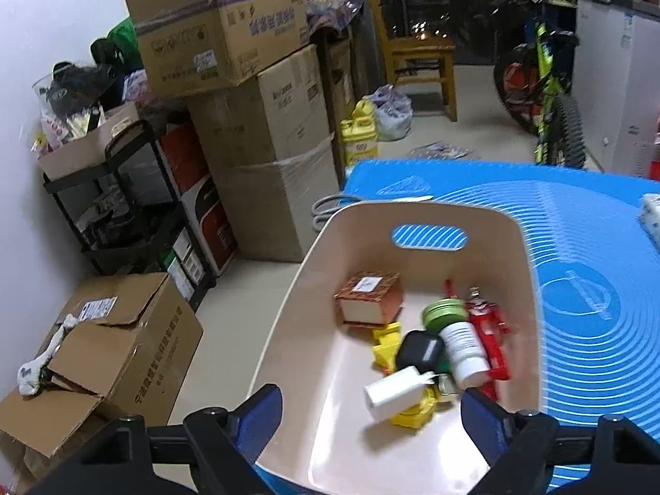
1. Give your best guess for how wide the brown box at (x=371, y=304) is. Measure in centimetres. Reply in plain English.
The estimated width of the brown box at (x=371, y=304) is 7.6 cm.
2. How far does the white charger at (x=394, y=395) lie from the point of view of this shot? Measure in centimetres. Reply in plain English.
Seen from the camera, the white charger at (x=394, y=395) lies at a depth of 30.7 cm.
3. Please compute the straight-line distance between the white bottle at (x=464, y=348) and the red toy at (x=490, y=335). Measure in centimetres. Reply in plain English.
A straight line from the white bottle at (x=464, y=348) to the red toy at (x=490, y=335) would be 3.4 cm long.
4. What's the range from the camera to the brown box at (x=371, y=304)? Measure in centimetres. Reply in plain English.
The brown box at (x=371, y=304) has a depth from the camera of 39.7 cm.
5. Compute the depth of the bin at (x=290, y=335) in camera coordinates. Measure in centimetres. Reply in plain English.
In this image, the depth of the bin at (x=290, y=335) is roughly 32.1 cm.
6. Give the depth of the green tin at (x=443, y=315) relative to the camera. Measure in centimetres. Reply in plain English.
Looking through the camera, the green tin at (x=443, y=315) is about 38.1 cm away.
